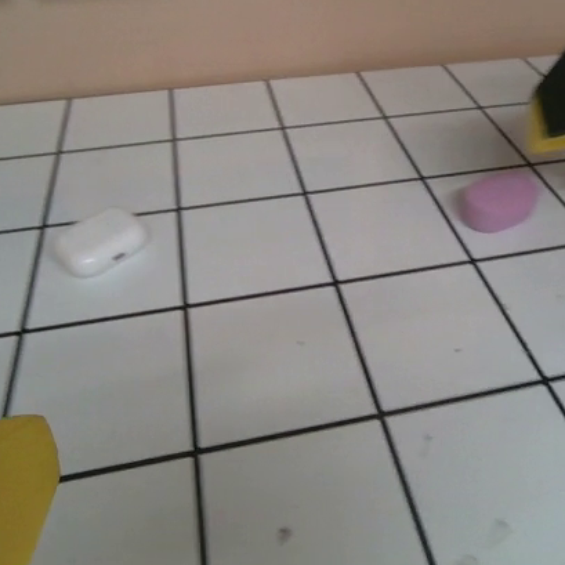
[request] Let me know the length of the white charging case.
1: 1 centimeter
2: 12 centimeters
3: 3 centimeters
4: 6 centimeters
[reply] 4
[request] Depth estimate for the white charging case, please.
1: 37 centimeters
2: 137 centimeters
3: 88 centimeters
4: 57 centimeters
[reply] 1
